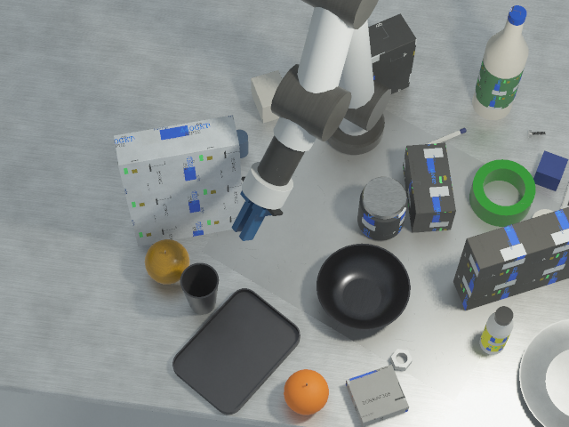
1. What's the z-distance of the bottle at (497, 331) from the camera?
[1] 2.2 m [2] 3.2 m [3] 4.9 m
1
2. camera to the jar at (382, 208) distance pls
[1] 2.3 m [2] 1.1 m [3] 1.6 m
1
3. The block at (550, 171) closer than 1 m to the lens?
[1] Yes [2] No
2
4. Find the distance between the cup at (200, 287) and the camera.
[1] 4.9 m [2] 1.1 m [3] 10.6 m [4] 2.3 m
4
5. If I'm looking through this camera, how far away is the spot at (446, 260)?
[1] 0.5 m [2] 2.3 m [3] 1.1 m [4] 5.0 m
2
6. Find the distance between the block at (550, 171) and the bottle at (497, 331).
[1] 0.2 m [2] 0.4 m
2
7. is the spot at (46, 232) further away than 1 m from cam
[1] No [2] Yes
2
